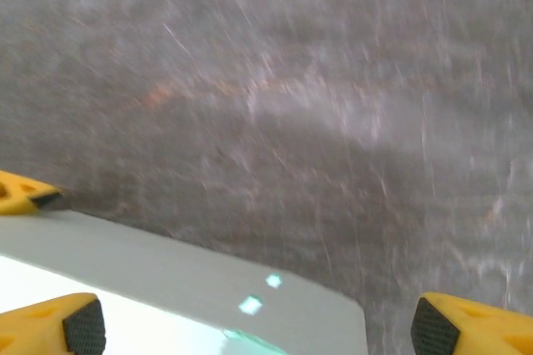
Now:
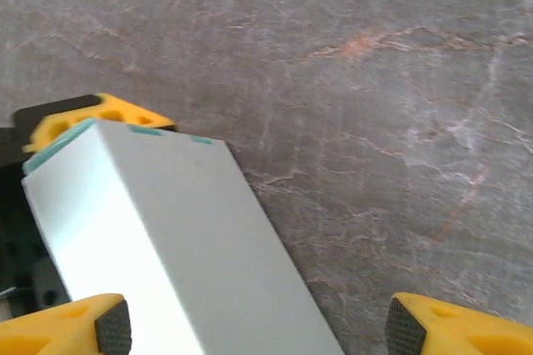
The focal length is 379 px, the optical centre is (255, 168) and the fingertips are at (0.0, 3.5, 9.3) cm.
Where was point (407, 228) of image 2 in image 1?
[213, 238]
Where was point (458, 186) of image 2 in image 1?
[242, 199]
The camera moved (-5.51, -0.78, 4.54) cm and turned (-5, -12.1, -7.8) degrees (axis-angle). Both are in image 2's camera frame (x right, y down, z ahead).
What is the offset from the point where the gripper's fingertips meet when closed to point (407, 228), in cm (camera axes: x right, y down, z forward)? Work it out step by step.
Same point in image 1: (213, 238)
Lens distortion: small
Corrected for the turn = (213, 238) rotated by (5, 12.1, 7.8) degrees = (286, 203)
Shift in x = 286 − 407 = -121 px
Pixels from centre = 286 − 255 = 31 px
Depth = (focal length × move right − pixels from centre × move ahead) ÷ shift = (379 × (-5.51) − 31 × 4.54) ÷ (-121) = (-2088.29 − 140.74) ÷ (-121) = -2229.03 ÷ (-121) = 18.4 cm
Right of the camera = (x − centre x) × depth ÷ focal length = (407 − 255) × 18.4 ÷ 379 = 7.4 cm
Down from the camera = (y − centre y) × depth ÷ focal length = (228 − 168) × 18.4 ÷ 379 = 2.9 cm
From the fingertips = (right, down, depth) − fingertips = (7.4, 2.9, 18.4) − (0.0, 3.5, 9.3) = (7.4, -0.6, 9.1) cm
Between the fingers? no
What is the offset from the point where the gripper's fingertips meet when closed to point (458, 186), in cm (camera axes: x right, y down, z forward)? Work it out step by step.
Same point in image 1: (242, 199)
Lens distortion: small
Corrected for the turn = (242, 199) rotated by (5, 12.1, 7.8) degrees = (321, 169)
Shift in x = 321 − 458 = -137 px
Pixels from centre = 321 − 255 = 66 px
Depth = (focal length × move right − pixels from centre × move ahead) ÷ shift = (379 × (-5.51) − 66 × 4.54) ÷ (-137) = (-2088.29 − 299.64) ÷ (-137) = -2387.93 ÷ (-137) = 17.4 cm
Right of the camera = (x − centre x) × depth ÷ focal length = (458 − 255) × 17.4 ÷ 379 = 9.3 cm
Down from the camera = (y − centre y) × depth ÷ focal length = (186 − 168) × 17.4 ÷ 379 = 0.8 cm
From the fingertips = (right, down, depth) − fingertips = (9.3, 0.8, 17.4) − (0.0, 3.5, 9.3) = (9.3, -2.7, 8.1) cm
Between the fingers? no
